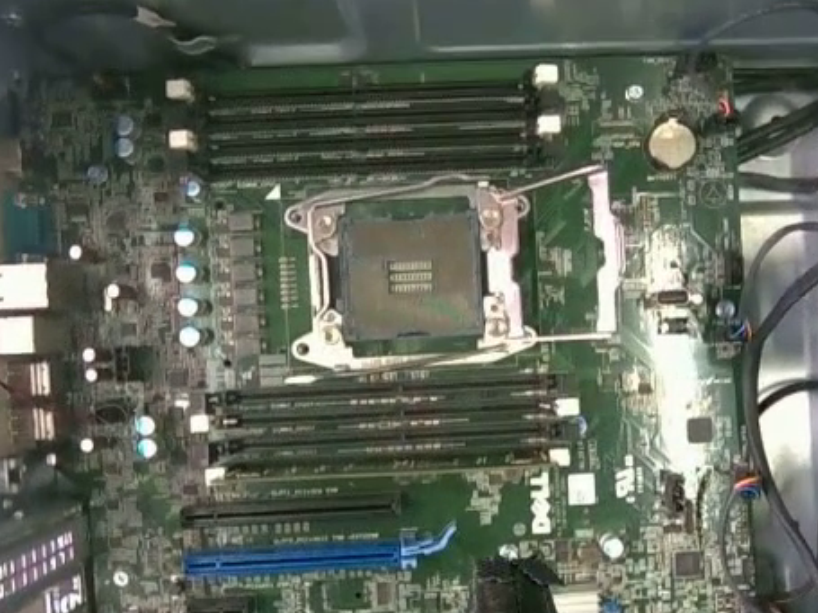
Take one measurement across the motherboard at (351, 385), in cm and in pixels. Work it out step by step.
Actual size ≈ 28.2 cm
Opposite edges: (70, 404), (733, 360)
Size in the image = √((733 − 70)² + (404 − 360)²) = 664 px
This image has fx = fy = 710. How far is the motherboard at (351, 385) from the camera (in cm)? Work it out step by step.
Depth = focal length × actual size ÷ size in the image = 710 × 28.2 ÷ 664 = 30.2 cm
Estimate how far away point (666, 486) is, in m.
0.31
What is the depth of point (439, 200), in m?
0.30
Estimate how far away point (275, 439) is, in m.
0.29
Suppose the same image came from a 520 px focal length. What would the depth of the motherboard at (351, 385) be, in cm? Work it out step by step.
Depth = focal length × actual size ÷ size in the image = 520 × 28.2 ÷ 664 = 22.1 cm
